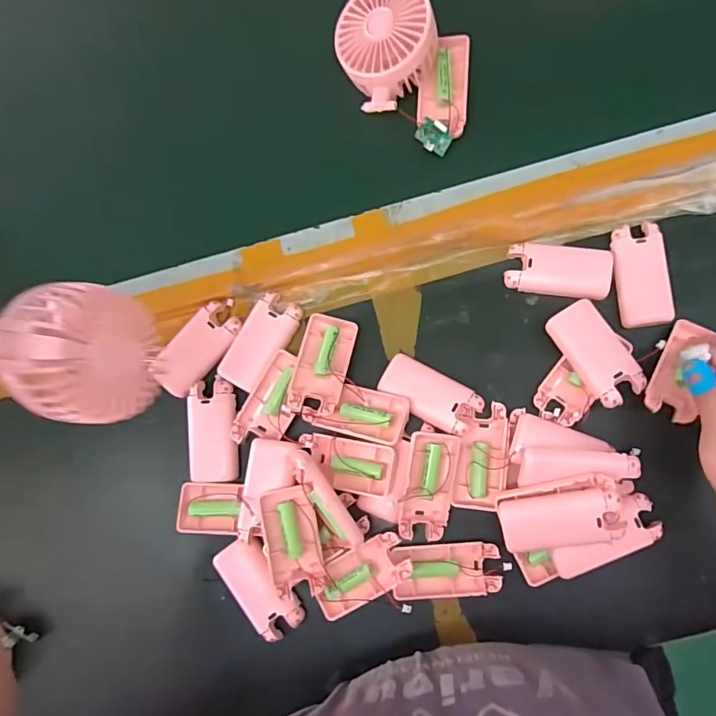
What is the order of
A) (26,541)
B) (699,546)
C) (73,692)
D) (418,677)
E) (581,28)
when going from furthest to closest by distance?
(26,541)
(581,28)
(73,692)
(699,546)
(418,677)

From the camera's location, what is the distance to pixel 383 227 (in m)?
0.454

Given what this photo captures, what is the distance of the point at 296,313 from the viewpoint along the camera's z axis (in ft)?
1.537

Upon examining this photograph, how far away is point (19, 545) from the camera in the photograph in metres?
0.642

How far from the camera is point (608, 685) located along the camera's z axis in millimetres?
264

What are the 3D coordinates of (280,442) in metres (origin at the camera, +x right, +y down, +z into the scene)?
(-0.069, 0.080, 0.445)

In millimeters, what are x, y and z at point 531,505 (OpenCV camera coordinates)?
(141, 120, 358)

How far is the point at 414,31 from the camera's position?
1.426 ft

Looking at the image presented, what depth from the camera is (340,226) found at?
1.523 feet

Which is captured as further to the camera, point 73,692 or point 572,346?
point 73,692

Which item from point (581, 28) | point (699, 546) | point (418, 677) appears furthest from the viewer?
point (581, 28)

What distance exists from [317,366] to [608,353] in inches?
9.99

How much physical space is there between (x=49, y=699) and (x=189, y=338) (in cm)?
35.0

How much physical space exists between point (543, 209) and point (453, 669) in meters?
0.389

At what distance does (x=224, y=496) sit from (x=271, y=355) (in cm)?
13.9

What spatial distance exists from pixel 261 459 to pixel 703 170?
476mm

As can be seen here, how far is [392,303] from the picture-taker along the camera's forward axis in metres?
0.465

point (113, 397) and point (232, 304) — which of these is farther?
point (232, 304)

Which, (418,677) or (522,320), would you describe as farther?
(522,320)

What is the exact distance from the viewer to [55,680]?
446 mm

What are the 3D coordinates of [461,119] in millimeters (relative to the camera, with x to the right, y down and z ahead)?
(98, -214, 455)

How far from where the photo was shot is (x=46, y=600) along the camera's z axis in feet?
1.571

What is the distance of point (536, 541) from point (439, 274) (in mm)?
258
